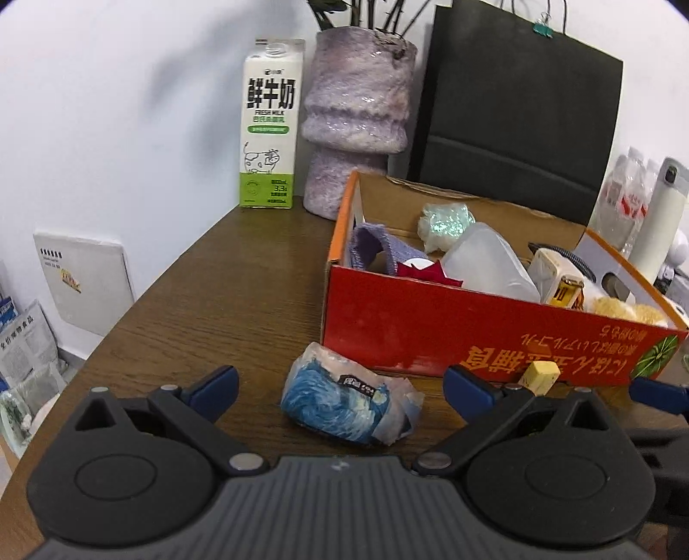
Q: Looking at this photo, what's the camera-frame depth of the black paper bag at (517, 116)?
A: approximately 12.1 in
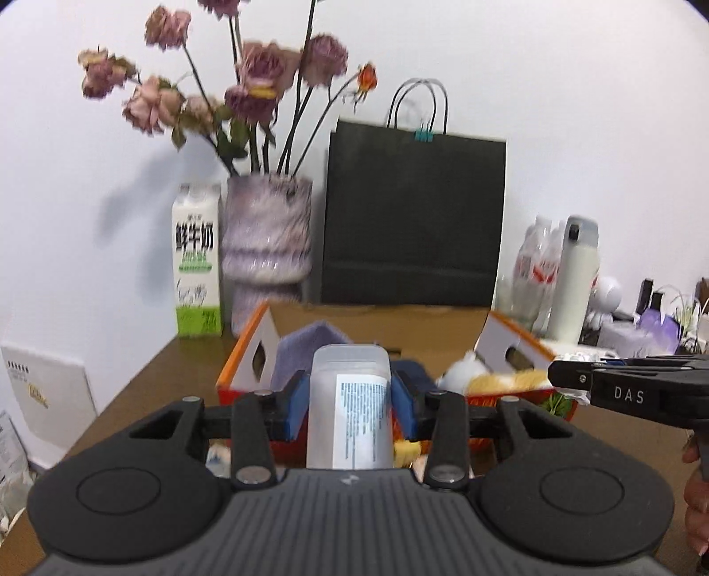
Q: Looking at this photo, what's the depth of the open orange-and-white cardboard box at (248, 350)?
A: approximately 12.2 in
